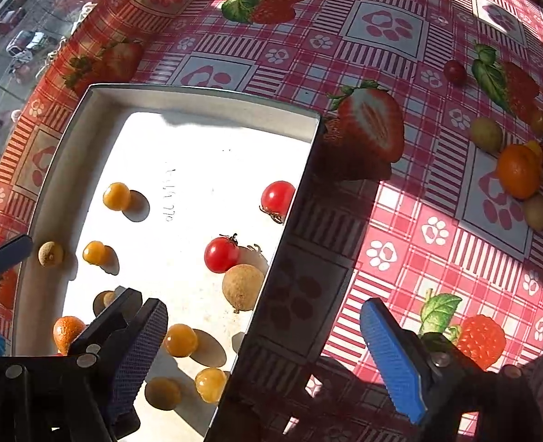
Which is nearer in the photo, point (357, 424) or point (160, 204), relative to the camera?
point (357, 424)

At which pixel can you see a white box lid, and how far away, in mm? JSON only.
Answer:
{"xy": [95, 106], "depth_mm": 211}

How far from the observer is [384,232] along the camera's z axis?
0.17 m

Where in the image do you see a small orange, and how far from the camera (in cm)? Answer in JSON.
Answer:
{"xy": [67, 332], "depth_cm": 16.1}

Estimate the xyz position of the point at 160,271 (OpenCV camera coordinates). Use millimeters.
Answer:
(-78, 35, 186)

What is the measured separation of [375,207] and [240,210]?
88 millimetres

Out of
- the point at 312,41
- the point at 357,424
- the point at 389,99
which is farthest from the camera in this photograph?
the point at 312,41

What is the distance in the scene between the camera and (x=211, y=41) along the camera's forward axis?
0.23 m

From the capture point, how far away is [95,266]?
197mm

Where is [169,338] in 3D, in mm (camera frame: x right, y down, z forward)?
(-63, 73, 158)

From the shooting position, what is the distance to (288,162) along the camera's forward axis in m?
0.19

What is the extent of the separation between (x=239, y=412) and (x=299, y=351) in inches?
2.47

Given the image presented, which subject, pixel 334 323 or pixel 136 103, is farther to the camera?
pixel 136 103

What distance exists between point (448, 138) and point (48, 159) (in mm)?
358

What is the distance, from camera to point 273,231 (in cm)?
17.9

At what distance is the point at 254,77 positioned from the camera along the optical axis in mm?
208

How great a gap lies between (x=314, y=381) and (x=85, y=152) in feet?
0.88

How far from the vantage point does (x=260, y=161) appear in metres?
0.19

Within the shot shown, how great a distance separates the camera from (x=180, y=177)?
0.644ft
